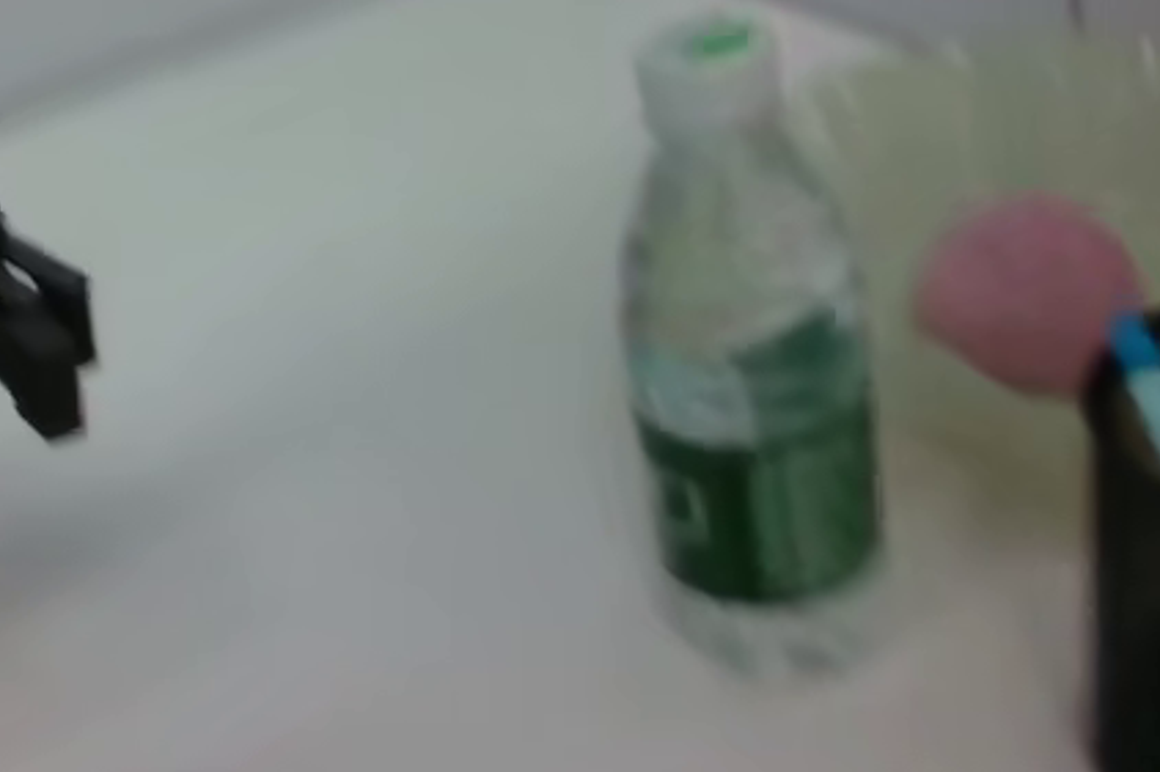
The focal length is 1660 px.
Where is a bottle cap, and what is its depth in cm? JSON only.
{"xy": [710, 72], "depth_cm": 36.0}
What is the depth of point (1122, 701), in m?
0.376
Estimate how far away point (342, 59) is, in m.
0.885
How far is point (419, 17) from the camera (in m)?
0.912
